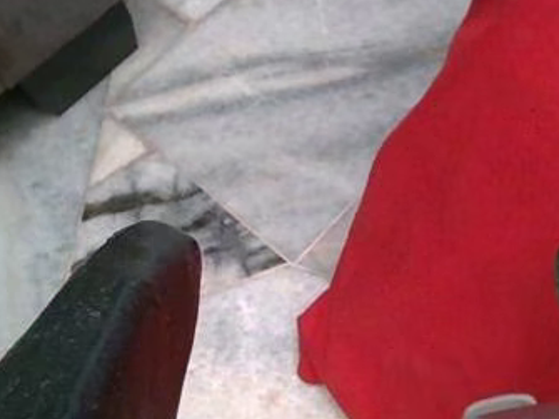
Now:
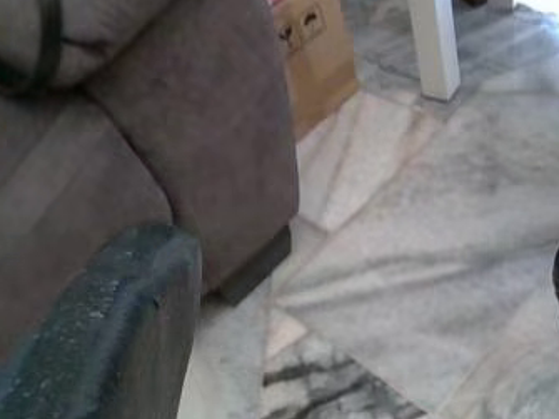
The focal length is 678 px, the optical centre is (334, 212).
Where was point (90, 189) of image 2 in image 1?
out of view
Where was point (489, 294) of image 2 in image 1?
[386, 109]
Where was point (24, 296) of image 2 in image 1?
out of view
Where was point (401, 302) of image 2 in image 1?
[271, 116]
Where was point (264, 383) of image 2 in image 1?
[84, 215]
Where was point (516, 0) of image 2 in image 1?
out of view
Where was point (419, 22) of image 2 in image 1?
out of view
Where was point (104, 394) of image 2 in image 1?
on the gripper
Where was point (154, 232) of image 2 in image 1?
on the gripper
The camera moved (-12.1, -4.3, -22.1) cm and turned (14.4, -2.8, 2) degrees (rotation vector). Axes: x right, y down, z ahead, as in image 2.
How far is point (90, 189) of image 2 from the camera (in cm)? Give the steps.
In image 1: out of view, so can't triangulate
Estimated depth ≈ 65.6 cm
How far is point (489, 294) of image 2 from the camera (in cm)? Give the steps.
In image 1: (386, 109)
Lens distortion: small
Without the rotation = (386, 109) rotated by (-14.4, 2.8, -2) degrees = (419, 278)
Disparity in x = 419 - 489 = -70 px
Pixels from centre = 419 - 334 = 85 px
Depth = (focal length * move right - pixels from centre * move ahead) / disparity = (678 * (-12.1) - 85 * (-22.1)) / (-70) = (-8203.8 - (-1878.5)) / (-70) = -6325.3 / (-70) = 90.4 cm
